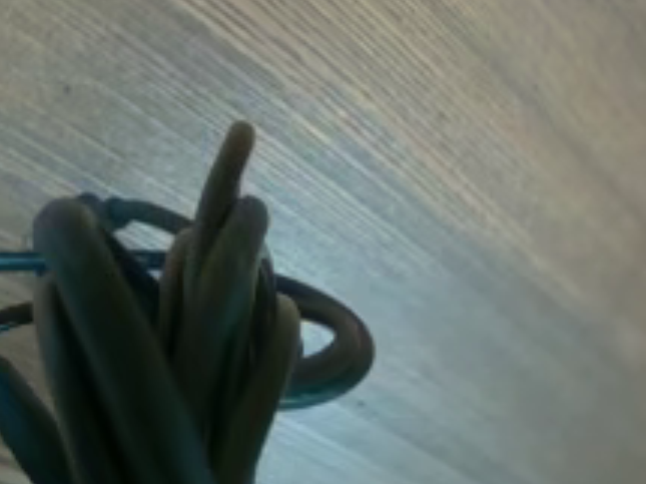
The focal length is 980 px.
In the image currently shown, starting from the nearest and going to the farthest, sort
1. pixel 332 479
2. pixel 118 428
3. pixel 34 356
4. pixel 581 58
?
pixel 118 428 → pixel 34 356 → pixel 332 479 → pixel 581 58

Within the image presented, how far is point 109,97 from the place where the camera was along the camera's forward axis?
0.272 m

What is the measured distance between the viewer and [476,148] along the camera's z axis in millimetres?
372

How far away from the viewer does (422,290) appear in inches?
14.65

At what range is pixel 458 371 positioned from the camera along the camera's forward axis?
39.7 centimetres

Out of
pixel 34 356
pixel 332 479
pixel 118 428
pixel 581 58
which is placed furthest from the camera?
pixel 581 58

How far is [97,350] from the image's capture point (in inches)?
2.93

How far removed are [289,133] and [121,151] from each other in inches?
2.39

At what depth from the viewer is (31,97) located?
25.6 cm

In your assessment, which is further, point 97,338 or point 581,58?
point 581,58

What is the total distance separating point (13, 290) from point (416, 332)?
165 millimetres

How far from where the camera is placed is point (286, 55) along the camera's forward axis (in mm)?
307

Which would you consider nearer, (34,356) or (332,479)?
(34,356)

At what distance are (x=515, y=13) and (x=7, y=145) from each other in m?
0.199

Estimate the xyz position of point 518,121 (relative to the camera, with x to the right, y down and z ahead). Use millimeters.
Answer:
(73, -46, 383)

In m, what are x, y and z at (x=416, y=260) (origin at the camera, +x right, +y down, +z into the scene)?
(0.033, 0.007, 0.367)

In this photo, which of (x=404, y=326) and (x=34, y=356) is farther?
(x=404, y=326)

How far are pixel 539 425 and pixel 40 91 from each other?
0.911 feet

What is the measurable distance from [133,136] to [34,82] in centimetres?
3.5

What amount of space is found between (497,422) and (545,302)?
5.4cm

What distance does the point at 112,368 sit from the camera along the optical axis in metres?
0.074

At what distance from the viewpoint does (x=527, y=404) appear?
0.432 m

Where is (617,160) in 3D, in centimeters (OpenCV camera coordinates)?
(12.2, -3.4, 42.9)
